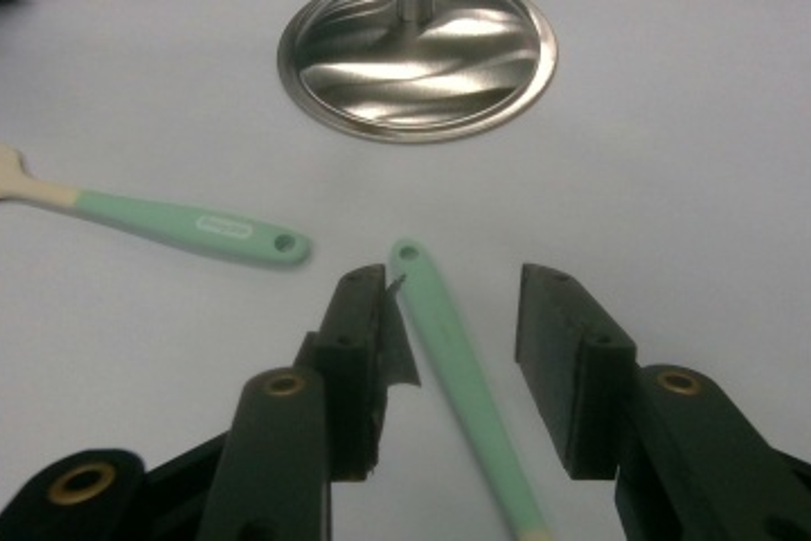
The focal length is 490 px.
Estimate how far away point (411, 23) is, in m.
0.249
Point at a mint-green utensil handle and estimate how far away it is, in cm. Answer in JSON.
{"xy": [438, 323], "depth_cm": 17.5}
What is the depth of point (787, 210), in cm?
20.3
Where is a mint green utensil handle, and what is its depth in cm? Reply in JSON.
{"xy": [221, 233], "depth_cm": 20.5}
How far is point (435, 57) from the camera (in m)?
0.250
